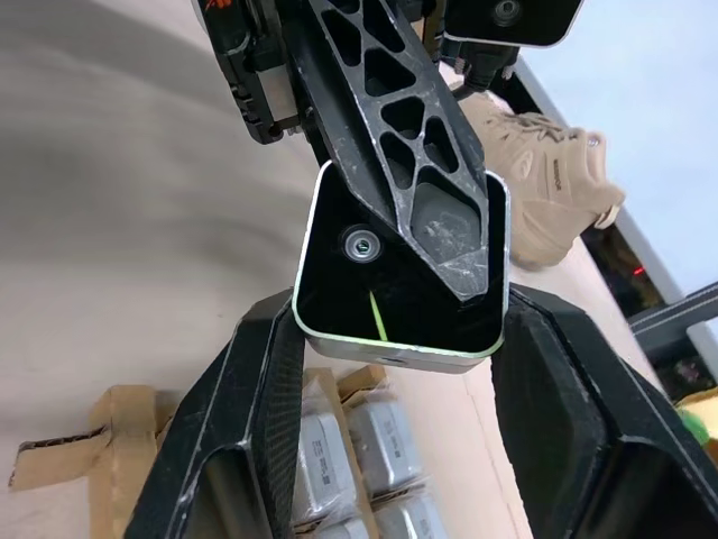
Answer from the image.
- Note to self: check how much farther the surface at (560, 155) is from the camera than the surface at (321, 110).
- approximately 365 mm
- Note to self: check how much farther the surface at (528, 265) is from the camera than the surface at (272, 352).
- approximately 398 mm
- Note to self: check how much farther the surface at (107, 453) is from the camera than the surface at (381, 236).
- approximately 54 mm
- How far is the surface at (321, 110) to the surface at (528, 265)?
- approximately 426 mm
- What's the depth of the surface at (353, 505) in this frame?
- approximately 184 mm
- If you stretched a string from the surface at (381, 236) straight to the surface at (560, 155), how long would it be?
- approximately 438 mm
